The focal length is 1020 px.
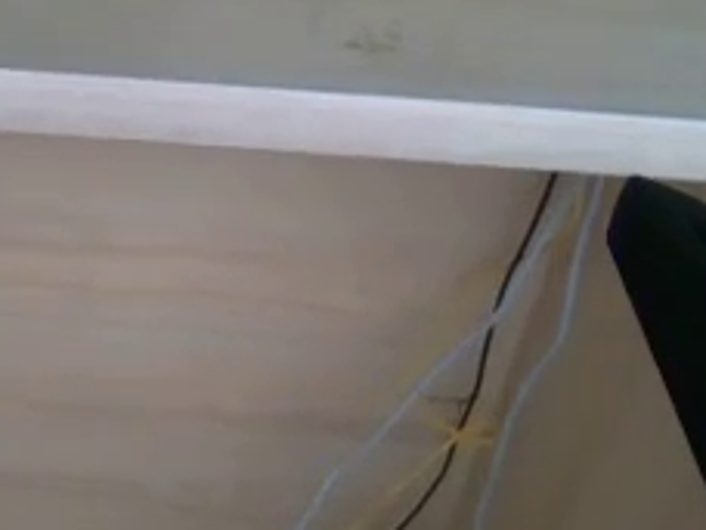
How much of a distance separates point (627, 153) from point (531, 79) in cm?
3.3

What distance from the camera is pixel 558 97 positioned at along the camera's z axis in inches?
11.36

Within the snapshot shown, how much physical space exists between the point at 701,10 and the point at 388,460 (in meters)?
0.725

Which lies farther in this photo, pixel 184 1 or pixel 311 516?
pixel 311 516

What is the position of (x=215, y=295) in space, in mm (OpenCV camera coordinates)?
(-124, 28, 883)

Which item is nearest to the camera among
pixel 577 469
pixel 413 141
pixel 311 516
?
pixel 413 141

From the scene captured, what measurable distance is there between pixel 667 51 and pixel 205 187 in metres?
0.533

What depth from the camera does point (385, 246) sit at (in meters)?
0.875

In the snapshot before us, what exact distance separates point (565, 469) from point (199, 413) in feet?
1.092

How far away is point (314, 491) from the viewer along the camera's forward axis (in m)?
1.060

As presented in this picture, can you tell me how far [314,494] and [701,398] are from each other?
38.26 inches

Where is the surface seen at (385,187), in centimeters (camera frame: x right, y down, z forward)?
(2.2, -6.2, 84.0)

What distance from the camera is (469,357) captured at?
37.11 inches

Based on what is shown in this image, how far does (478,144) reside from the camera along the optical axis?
28.5cm

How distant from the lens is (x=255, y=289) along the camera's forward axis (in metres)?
0.887

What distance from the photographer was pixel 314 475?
1042mm

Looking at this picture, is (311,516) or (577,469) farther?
(311,516)

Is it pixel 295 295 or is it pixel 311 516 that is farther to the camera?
pixel 311 516

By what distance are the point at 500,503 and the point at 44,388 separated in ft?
1.445

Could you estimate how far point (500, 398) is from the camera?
966 millimetres

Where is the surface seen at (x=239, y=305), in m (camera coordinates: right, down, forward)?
(-0.104, 0.037, 0.894)

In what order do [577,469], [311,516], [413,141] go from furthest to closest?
[311,516]
[577,469]
[413,141]

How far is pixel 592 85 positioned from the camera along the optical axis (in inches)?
11.69
